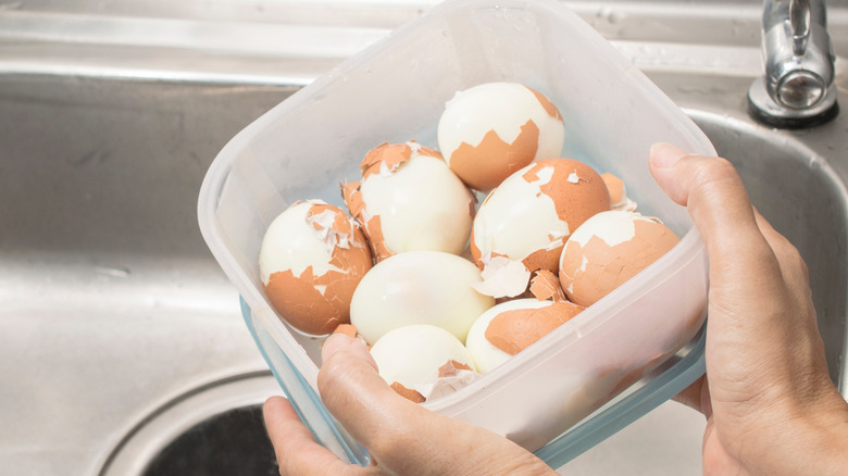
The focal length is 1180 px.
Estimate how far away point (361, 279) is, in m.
0.44
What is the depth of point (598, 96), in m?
0.46
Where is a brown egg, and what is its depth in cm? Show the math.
Position in the image: (533, 221)
Endpoints: (475, 288), (587, 165)
Apparent size = √((587 − 475)² + (288 − 165)²) = 166 px
Real size ≈ 6.0 cm
Distance from the camera = focal length × real size / apparent size = 1180 × 6.0 / 166 = 42.7 cm
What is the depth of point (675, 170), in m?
0.40
